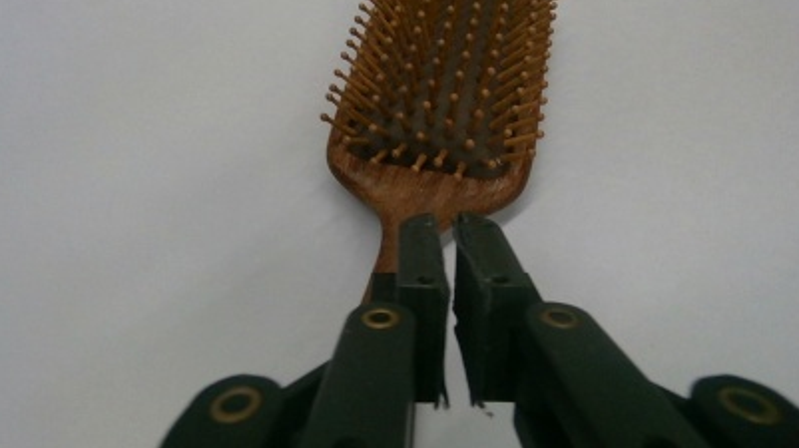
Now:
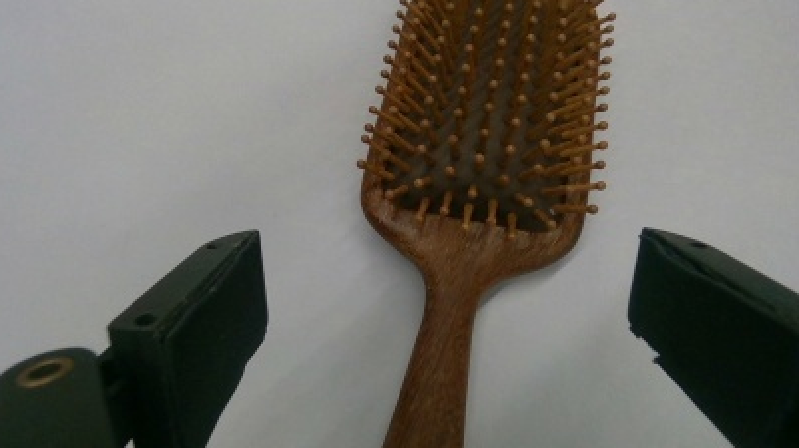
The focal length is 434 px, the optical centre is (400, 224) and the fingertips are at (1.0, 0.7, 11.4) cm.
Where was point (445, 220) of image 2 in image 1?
[401, 169]
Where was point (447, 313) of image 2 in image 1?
[400, 249]
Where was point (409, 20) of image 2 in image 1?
out of view
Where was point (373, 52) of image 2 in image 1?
[342, 24]
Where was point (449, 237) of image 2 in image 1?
[404, 184]
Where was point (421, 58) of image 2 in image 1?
[379, 25]
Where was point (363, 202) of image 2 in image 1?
[329, 156]
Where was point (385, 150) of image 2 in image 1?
[350, 110]
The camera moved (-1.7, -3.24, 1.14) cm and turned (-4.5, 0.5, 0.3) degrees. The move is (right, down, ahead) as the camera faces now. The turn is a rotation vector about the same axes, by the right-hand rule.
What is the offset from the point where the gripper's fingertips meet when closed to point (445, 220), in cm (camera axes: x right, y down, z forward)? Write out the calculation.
Match in image 1: (401, 169)
Lens distortion: small
With the camera's turn undone = (401, 169) rotated by (4.5, -0.5, -0.3) degrees = (397, 134)
Disparity in y = 134 - 220 = -86 px
Pixels from centre = 134 - 224 = -90 px
Depth = (focal length * move down - pixels from centre * move ahead) / disparity = (434 * (-3.24) - (-90) * 1.14) / (-86) = (-1406.16 - (-102.6)) / (-86) = -1303.56 / (-86) = 15.2 cm
Right of the camera = (x - centre x) * depth / focal length = (445 - 400) * 15.2 / 434 = 1.6 cm
Down from the camera = (y - centre y) * depth / focal length = (220 - 224) * 15.2 / 434 = -0.1 cm
From the fingertips = (right, down, depth) - fingertips = (1.6, -0.1, 15.2) - (1.0, 0.7, 11.4) = (0.6, -0.8, 3.8) cm
Between the fingers? no
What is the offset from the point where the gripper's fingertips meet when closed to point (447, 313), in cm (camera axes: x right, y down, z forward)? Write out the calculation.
Match in image 1: (400, 249)
Lens distortion: small
With the camera's turn undone = (400, 249) rotated by (4.5, -0.5, -0.3) degrees = (396, 215)
Disparity in y = 215 - 313 = -98 px
Pixels from centre = 215 - 224 = -9 px
Depth = (focal length * move down - pixels from centre * move ahead) / disparity = (434 * (-3.24) - (-9) * 1.14) / (-98) = (-1406.16 - (-10.26)) / (-98) = -1395.9 / (-98) = 14.2 cm
Right of the camera = (x - centre x) * depth / focal length = (447 - 400) * 14.2 / 434 = 1.5 cm
Down from the camera = (y - centre y) * depth / focal length = (313 - 224) * 14.2 / 434 = 2.9 cm
From the fingertips = (right, down, depth) - fingertips = (1.5, 2.9, 14.2) - (1.0, 0.7, 11.4) = (0.5, 2.2, 2.8) cm
Between the fingers? no
